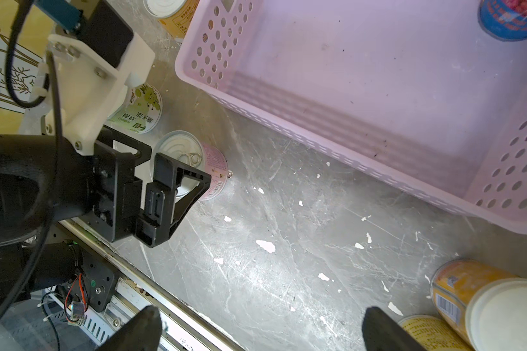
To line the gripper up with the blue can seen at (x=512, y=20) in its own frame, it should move 9.3 in right and 5.2 in up.
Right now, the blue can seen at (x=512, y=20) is 13.0 in from the gripper tips.
